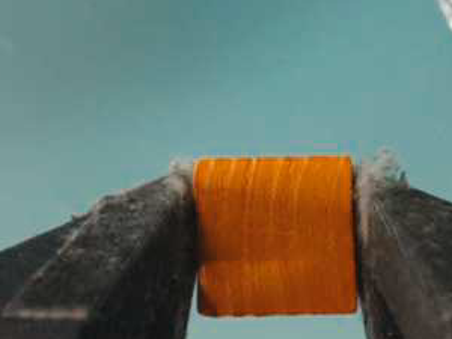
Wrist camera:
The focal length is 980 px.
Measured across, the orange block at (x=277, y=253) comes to 2 cm.
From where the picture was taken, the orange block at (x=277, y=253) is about 14 cm away.
